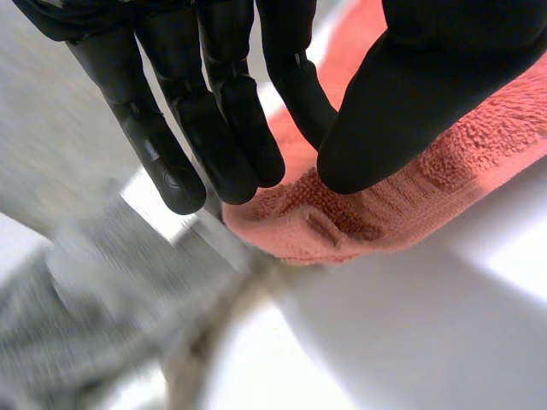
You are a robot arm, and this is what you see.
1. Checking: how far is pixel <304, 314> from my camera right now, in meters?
roughly 0.215 meters
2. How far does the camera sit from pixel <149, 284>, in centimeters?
roughly 23.0 centimeters
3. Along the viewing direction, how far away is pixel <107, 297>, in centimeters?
roughly 22.8 centimeters
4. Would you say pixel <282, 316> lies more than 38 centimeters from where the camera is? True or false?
false
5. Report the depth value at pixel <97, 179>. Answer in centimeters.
roughly 59.0 centimeters
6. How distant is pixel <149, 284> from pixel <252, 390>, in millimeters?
roughly 97 millimeters
